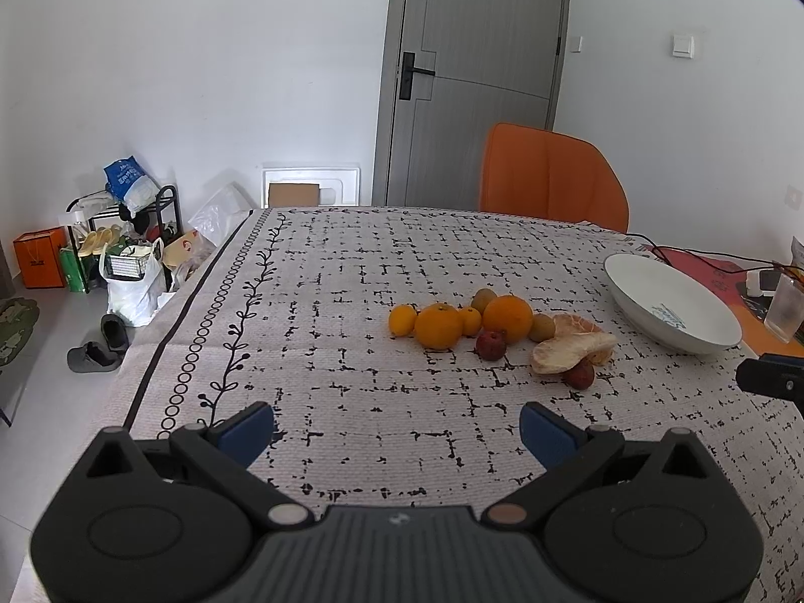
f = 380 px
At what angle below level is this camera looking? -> 32°.
